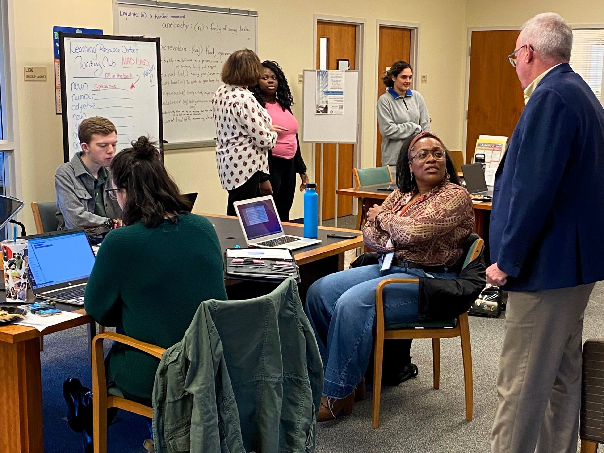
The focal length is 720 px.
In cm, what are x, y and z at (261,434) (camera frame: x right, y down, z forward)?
(-11, 57, 200)

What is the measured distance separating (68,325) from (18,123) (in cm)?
274

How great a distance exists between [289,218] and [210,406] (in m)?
4.53

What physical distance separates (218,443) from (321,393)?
456 mm

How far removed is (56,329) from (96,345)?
0.48ft

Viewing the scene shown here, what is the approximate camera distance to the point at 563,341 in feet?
6.84

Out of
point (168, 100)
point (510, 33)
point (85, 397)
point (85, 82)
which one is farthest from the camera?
point (510, 33)

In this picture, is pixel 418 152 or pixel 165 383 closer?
pixel 165 383

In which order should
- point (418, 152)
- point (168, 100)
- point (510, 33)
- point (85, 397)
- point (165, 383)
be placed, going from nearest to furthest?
point (165, 383) → point (85, 397) → point (418, 152) → point (168, 100) → point (510, 33)

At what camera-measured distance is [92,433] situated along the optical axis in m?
2.34

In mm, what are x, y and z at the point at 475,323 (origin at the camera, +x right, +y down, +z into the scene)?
(977, 547, 4074)

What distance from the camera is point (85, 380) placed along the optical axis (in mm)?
3221

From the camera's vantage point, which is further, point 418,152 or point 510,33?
point 510,33

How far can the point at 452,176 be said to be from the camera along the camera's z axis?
117 inches

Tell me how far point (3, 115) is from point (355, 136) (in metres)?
3.05

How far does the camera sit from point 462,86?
8867 millimetres

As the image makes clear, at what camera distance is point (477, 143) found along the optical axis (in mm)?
4891

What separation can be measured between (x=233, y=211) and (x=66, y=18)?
164 centimetres

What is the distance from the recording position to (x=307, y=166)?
6.82 meters

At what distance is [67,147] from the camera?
14.1ft

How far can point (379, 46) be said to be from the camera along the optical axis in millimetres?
7465

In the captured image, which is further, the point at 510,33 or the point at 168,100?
the point at 510,33

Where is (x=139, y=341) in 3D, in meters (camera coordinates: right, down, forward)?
(-0.46, 0.33, 2.06)
